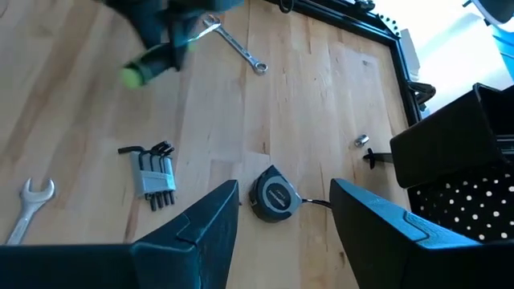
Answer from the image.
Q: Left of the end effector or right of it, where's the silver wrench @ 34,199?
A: Left.
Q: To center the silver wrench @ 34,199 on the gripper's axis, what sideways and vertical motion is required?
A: Left 0.245m, down 0.090m.
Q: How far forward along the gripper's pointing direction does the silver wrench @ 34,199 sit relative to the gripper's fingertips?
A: About 0.132m.
